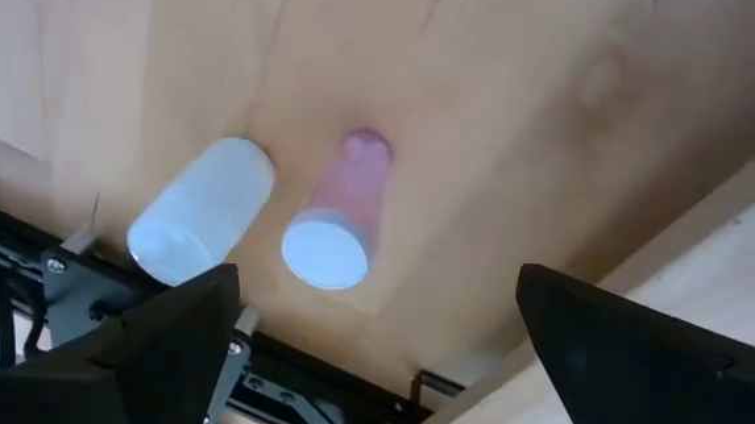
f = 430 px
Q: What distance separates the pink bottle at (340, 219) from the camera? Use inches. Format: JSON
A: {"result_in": 4.7}
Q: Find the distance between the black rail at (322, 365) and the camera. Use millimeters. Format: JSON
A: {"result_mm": 268}
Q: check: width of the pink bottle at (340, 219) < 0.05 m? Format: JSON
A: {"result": true}
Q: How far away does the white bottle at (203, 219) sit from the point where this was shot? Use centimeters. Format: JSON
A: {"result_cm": 14.6}
